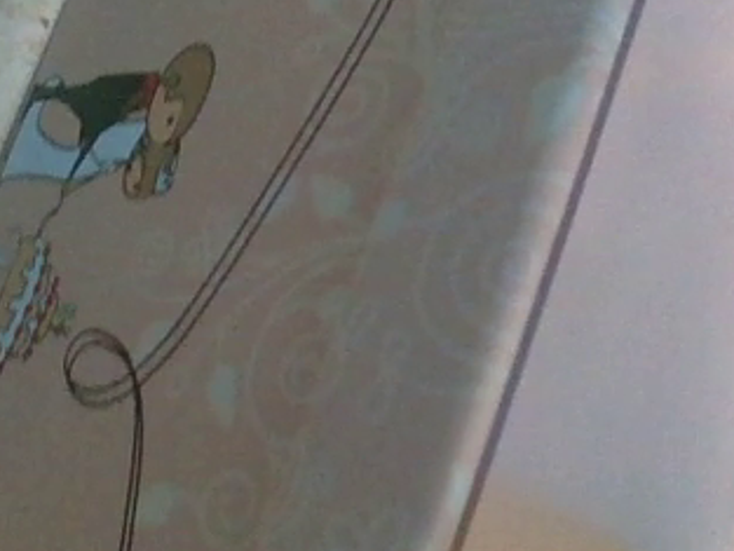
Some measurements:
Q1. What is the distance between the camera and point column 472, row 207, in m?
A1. around 0.077 m

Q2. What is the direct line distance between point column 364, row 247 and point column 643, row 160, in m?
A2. around 0.026 m

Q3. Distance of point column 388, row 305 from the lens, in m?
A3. around 0.076 m

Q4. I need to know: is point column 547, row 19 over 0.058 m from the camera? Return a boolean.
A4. true

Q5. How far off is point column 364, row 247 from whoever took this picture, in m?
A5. around 0.080 m

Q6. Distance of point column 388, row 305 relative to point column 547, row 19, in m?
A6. around 0.028 m

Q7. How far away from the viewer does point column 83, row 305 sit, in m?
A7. around 0.097 m

